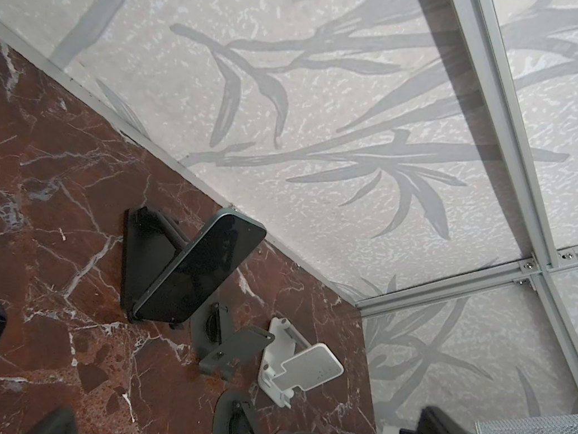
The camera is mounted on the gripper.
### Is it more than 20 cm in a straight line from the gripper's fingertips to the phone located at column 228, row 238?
Yes.

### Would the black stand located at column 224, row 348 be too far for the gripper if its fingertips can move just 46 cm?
No.

